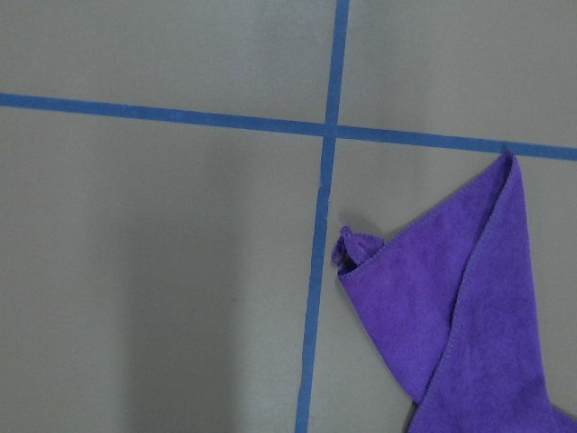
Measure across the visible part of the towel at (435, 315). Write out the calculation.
True span ≈ 13.2 cm
Edges: (368, 331), (533, 294)
Span in the image = √((533 − 368)² + (331 − 294)²) = 169 px
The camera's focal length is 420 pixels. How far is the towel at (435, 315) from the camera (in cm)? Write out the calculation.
Depth = focal length × true span ÷ span in the image = 420 × 13.2 ÷ 169 = 32.8 cm
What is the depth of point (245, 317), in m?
0.321
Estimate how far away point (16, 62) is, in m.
0.318
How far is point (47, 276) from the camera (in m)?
0.318
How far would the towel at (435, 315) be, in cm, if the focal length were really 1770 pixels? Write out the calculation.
Depth = focal length × true span ÷ span in the image = 1770 × 13.2 ÷ 169 = 138.2 cm
